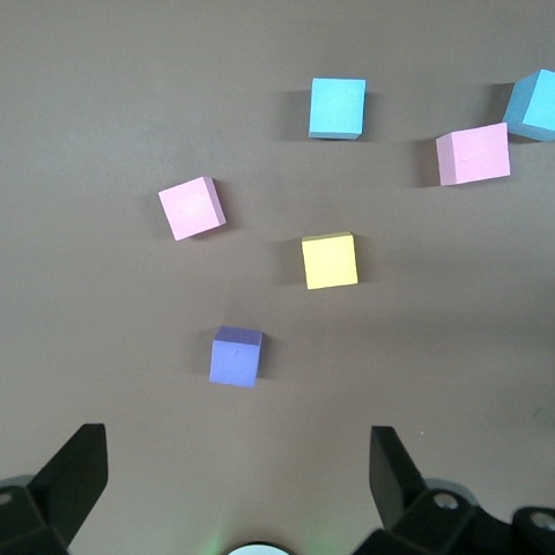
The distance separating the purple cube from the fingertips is 42.2 cm.
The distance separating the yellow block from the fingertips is 40.5 cm.
